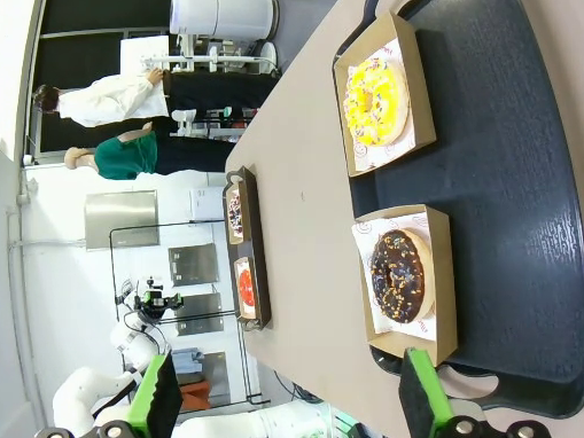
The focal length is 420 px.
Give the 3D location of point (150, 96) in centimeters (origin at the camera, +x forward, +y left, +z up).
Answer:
(237.8, 85.4, 75.6)

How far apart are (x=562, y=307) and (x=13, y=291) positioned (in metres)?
4.584

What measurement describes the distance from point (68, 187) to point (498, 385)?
4.820 m

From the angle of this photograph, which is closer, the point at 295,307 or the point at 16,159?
the point at 295,307

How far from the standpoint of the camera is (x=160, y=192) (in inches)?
177.49

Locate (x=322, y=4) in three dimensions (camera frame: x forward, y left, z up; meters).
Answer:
(2.463, -0.207, 1.400)

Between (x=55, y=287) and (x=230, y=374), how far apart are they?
2193 mm

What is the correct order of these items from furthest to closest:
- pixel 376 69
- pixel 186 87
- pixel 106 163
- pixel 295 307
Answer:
1. pixel 106 163
2. pixel 186 87
3. pixel 295 307
4. pixel 376 69

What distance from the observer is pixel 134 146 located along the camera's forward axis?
283.2cm

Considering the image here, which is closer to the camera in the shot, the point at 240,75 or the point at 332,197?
the point at 332,197

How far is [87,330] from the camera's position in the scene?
4048 millimetres

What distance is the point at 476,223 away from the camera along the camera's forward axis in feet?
1.086

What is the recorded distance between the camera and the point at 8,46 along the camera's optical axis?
3.811 metres

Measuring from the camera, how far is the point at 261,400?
4454mm

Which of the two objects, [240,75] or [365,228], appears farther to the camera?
[240,75]

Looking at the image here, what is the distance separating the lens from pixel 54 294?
400.0 cm

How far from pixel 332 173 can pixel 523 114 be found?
0.344 m

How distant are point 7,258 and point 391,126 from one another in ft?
14.451

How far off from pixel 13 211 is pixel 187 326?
7.720 ft

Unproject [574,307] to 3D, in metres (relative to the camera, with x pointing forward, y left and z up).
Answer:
(0.240, -0.198, -0.058)

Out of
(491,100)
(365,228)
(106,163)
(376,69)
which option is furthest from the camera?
(106,163)

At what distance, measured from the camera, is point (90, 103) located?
226.5 cm

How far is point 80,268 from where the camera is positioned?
414.3 centimetres
